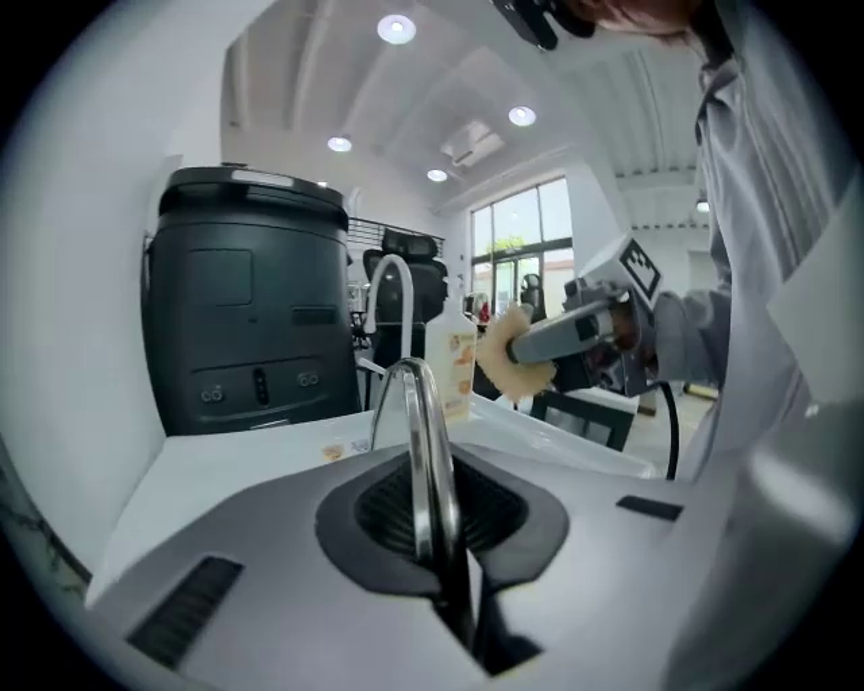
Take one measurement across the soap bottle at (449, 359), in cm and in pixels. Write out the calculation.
True span ≈ 27.6 cm
Edges: (447, 423), (453, 290)
Apparent span = √((453 − 447)² + (423 − 290)²) = 133 px
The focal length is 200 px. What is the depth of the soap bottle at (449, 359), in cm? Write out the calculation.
Depth = focal length × true span / apparent span = 200 × 27.6 / 133 = 41.5 cm
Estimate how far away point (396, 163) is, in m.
4.973
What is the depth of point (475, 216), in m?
6.165
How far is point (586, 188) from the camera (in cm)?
308.4
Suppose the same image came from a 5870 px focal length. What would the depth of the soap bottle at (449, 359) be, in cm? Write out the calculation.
Depth = focal length × true span / apparent span = 5870 × 27.6 / 133 = 1218.1 cm
